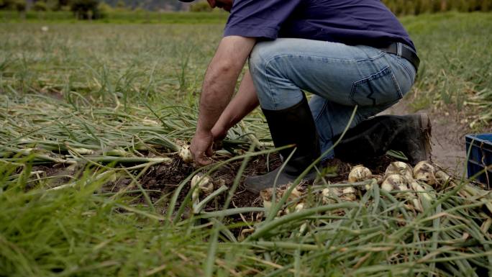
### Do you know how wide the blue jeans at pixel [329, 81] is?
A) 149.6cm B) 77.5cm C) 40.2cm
C) 40.2cm

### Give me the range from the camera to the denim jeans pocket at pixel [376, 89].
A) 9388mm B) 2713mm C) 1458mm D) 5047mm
B) 2713mm

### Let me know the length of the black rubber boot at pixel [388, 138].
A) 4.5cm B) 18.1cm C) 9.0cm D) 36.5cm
D) 36.5cm

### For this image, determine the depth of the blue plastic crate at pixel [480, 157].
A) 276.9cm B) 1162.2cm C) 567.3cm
A) 276.9cm

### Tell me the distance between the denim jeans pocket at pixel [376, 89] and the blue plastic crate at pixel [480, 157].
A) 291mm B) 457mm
B) 457mm

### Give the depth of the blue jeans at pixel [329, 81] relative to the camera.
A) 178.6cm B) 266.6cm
B) 266.6cm

